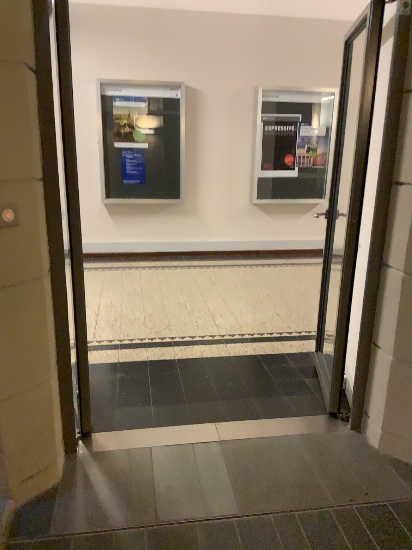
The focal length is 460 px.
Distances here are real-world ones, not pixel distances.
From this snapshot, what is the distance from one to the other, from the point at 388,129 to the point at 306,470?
1.60 m

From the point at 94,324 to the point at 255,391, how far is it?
1602 mm

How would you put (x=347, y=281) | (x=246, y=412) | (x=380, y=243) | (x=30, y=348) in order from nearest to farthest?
(x=30, y=348)
(x=380, y=243)
(x=347, y=281)
(x=246, y=412)

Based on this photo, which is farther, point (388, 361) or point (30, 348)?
point (388, 361)

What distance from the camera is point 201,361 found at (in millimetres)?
3203

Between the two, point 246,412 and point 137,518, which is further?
point 246,412

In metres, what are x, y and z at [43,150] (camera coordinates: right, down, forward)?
(-0.64, -0.47, 1.81)

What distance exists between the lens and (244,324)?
3855mm

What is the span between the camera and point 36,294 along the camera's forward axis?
1801 mm

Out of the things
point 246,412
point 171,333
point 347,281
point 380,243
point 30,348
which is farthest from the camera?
point 171,333

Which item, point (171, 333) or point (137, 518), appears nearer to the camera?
point (137, 518)

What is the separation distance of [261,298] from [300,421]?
81.9 inches

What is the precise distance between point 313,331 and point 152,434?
182cm

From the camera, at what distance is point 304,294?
4.62 meters

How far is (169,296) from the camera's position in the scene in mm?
4504

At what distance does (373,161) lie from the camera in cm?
210

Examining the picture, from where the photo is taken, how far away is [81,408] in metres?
2.28

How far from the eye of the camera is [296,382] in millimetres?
2934

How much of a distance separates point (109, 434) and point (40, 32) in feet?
6.07

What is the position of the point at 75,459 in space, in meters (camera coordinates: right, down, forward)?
(-0.61, 0.90, 2.15)

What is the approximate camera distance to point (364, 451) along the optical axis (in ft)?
7.35

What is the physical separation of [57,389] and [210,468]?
0.79m

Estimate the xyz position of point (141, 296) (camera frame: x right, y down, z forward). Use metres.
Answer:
(-0.63, 0.27, 4.51)
